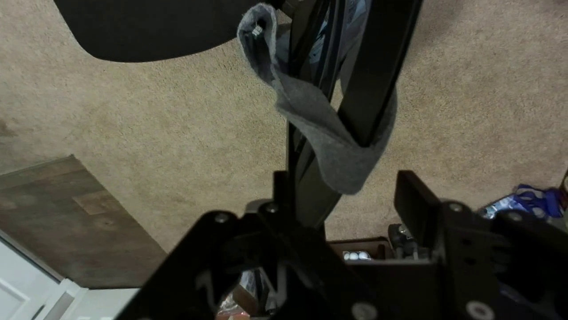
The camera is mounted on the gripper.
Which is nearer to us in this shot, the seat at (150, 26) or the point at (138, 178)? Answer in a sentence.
Of the seat at (150, 26) and the point at (138, 178), the camera is closer to the seat at (150, 26).
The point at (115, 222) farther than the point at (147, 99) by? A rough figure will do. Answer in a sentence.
Relative to the point at (147, 99), the point at (115, 222) is further back by 0.6 metres.
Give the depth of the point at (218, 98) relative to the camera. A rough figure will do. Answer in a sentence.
The point at (218, 98) lies at roughly 1.2 metres from the camera.
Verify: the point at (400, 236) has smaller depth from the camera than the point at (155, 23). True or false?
false
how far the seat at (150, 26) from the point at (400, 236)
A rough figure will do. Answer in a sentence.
The vector from the seat at (150, 26) to the point at (400, 236) has a length of 1.2 metres.
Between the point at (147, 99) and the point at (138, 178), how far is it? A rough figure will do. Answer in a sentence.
The straight-line distance between the point at (138, 178) and the point at (147, 99) is 0.5 metres.
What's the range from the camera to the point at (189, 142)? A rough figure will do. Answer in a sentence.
Along the camera's viewing axis, the point at (189, 142) is 1.4 metres out.
